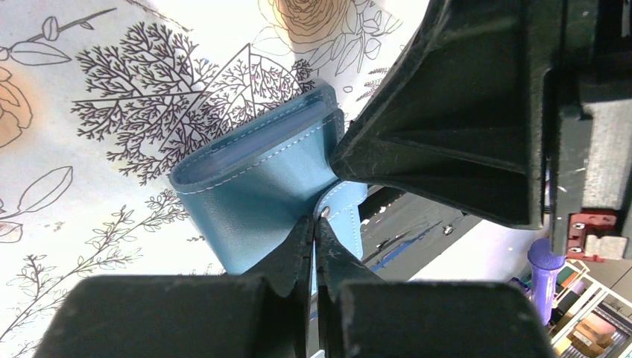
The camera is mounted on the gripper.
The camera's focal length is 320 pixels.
- What is the direct line distance between pixel (103, 212) and pixel (156, 104)? Use cm. Roughly is fine. Answer in JSON.
- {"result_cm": 5}
- What is the direct line distance between pixel (241, 22) and pixel (394, 239)? Use cm. Roughly is fine. Answer in JSON.
- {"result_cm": 19}
- What is the direct line distance between pixel (241, 233) and pixel (291, 162)? Use cm. Roughly is fine. Answer in JSON.
- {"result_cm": 4}
- Compared with pixel (241, 233), is pixel (394, 239) closer to the camera? Answer in JSON.
- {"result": false}
